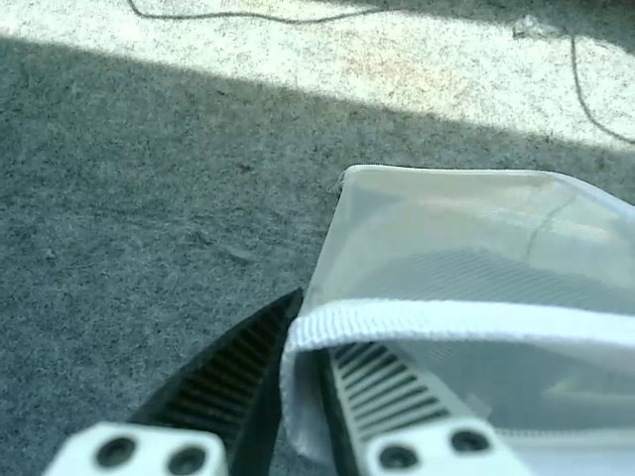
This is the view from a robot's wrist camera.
what depth is the pouch near x=476, y=259 at
(Unit: m) -> 0.264
what depth is pixel x=290, y=59 at
(Unit: m) -> 0.300
what depth is pixel x=83, y=59 at
(Unit: m) -> 0.301
what depth is pixel x=263, y=295 at
(Unit: m) -> 0.280
